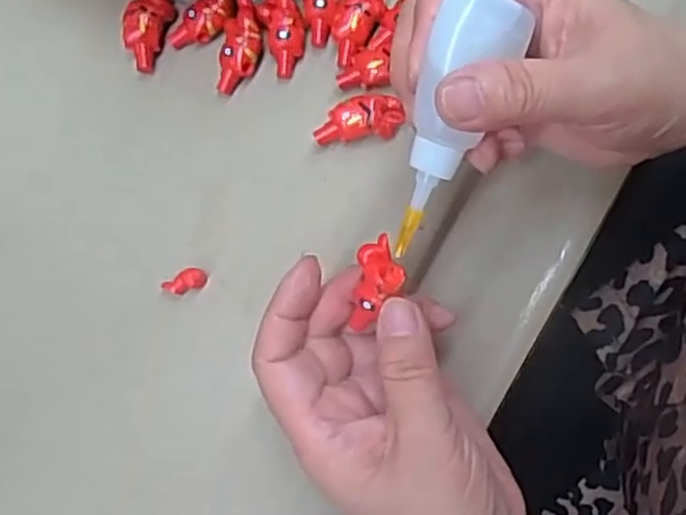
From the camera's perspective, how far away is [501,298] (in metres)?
0.309

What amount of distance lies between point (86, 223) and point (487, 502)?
0.708 ft

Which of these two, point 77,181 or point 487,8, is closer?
point 487,8

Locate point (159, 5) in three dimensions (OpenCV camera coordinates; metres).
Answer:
(-0.081, -0.114, 0.353)

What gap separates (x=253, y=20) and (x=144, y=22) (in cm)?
5.1

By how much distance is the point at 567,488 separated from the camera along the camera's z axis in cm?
37.9

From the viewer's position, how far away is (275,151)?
33.6 centimetres

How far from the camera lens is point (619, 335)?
0.391 meters

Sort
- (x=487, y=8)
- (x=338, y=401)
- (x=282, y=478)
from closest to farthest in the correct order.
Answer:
1. (x=487, y=8)
2. (x=338, y=401)
3. (x=282, y=478)

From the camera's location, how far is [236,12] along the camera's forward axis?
0.347m

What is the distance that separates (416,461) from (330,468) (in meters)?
0.031

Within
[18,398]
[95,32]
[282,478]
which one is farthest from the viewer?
[95,32]

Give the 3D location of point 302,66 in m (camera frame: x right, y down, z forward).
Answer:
(-0.016, -0.086, 0.342)

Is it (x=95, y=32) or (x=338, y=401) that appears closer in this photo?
(x=338, y=401)

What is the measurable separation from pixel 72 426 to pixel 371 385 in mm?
131

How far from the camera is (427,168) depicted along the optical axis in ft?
0.809

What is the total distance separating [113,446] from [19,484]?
0.042 metres

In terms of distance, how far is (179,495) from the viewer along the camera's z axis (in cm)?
30.1

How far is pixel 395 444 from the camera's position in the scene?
24.2cm

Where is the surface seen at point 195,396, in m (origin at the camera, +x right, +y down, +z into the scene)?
(-0.058, 0.057, 0.311)

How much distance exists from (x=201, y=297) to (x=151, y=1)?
5.46 inches

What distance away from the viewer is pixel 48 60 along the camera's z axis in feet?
1.210
